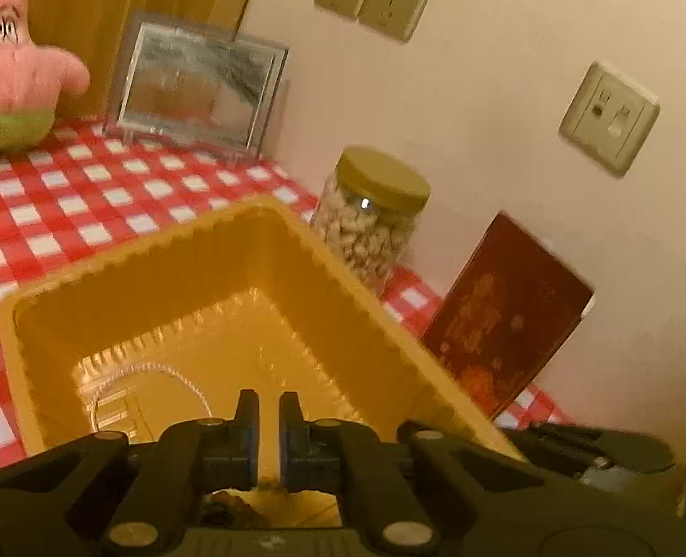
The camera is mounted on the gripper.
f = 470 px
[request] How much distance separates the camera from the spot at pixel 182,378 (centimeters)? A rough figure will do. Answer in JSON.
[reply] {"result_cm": 30}
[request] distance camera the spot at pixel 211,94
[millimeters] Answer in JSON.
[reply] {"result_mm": 573}
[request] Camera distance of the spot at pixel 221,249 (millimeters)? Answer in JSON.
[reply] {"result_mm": 323}
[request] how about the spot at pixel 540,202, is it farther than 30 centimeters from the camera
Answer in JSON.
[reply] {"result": true}
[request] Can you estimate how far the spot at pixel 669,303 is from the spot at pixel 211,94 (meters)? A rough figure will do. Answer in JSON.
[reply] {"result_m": 0.61}
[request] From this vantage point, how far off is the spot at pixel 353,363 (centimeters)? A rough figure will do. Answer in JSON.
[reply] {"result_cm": 30}
